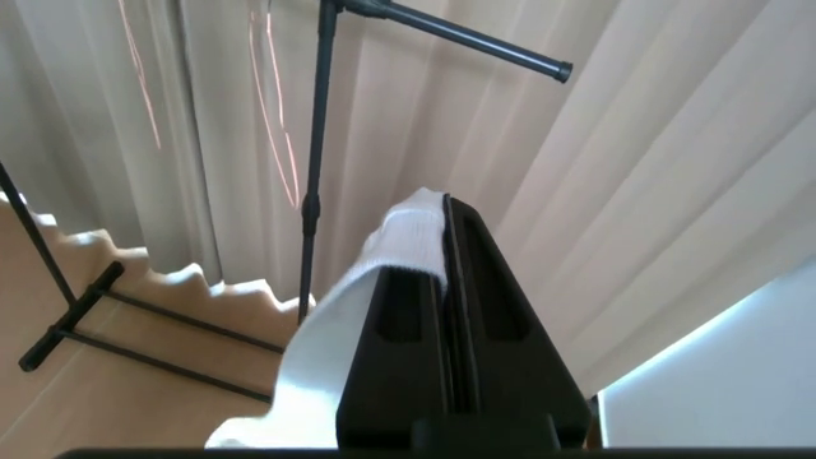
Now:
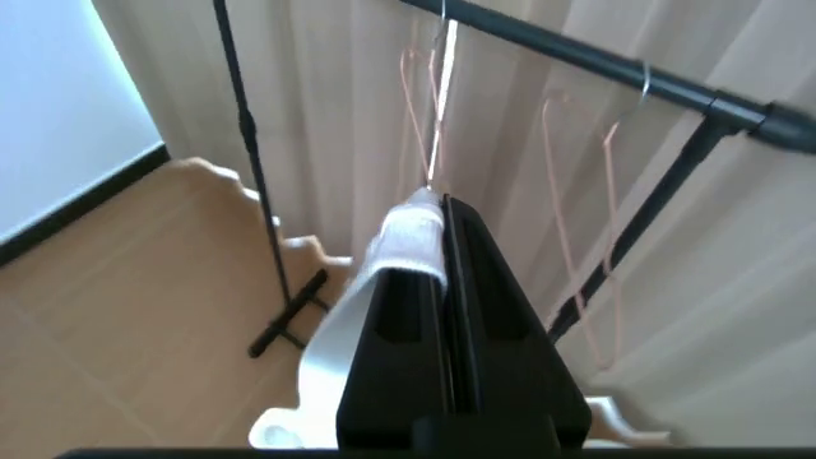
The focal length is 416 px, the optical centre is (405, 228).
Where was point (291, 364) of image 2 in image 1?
[83, 365]
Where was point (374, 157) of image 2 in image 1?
[136, 118]
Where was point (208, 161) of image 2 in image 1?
out of view
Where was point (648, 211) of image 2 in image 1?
[319, 89]
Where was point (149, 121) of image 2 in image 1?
out of view
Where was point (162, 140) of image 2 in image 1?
out of view
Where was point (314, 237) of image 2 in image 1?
[101, 231]
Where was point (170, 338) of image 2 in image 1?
out of view
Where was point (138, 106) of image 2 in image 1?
out of view
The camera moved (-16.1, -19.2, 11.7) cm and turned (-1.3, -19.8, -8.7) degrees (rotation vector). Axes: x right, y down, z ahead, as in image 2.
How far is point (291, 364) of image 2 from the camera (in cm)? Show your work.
Same point in image 1: (83, 365)
Lens distortion: small
Corrected for the turn = (83, 365) rotated by (1.3, 19.8, 8.7) degrees = (259, 300)
Disparity in y = 300 - 364 = -64 px
Pixels from centre = 300 - 228 = 72 px
Depth = (focal length * move down - pixels from centre * move ahead) / disparity = (416 * (-19.2) - 72 * 11.7) / (-64) = (-7987.2 - 842.4) / (-64) = -8829.6 / (-64) = 138.0 cm
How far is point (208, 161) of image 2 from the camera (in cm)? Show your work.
Same point in image 1: out of view, so can't triangulate
Estimated depth ~ 183.8 cm
